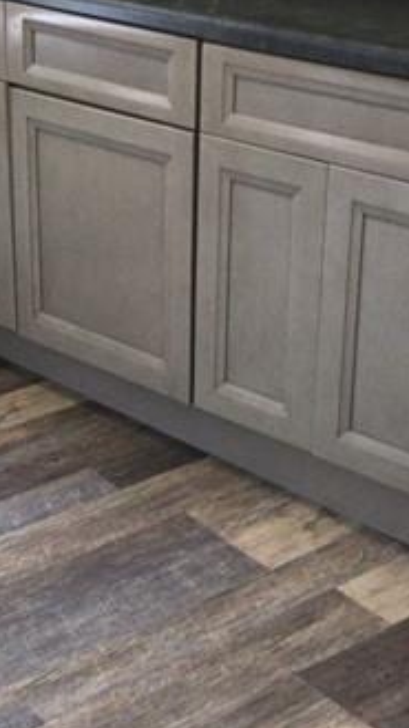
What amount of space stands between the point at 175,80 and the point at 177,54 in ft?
0.15

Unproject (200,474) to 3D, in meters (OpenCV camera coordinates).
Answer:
(-0.01, 0.20, 2.81)

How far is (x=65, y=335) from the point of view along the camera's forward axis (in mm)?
3029

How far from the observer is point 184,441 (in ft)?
9.60

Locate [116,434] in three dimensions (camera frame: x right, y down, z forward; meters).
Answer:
(-0.17, 0.14, 2.97)

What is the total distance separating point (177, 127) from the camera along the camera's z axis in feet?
8.65

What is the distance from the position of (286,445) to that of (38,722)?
0.77m

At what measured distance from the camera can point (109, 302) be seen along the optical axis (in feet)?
9.54

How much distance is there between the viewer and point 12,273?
10.2 feet

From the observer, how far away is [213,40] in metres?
2.52

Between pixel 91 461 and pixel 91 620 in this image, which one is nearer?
pixel 91 620

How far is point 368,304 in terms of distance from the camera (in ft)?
8.04

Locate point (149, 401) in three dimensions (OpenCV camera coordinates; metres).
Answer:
(-0.11, 0.07, 2.96)

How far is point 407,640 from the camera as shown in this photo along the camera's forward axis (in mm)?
2329

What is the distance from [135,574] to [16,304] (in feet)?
2.73

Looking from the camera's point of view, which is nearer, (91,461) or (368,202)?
(368,202)

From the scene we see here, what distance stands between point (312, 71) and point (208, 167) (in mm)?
300

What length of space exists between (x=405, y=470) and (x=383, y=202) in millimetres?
440

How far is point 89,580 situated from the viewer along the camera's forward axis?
248 cm

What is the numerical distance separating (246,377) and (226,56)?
0.56 metres

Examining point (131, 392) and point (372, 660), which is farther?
point (131, 392)
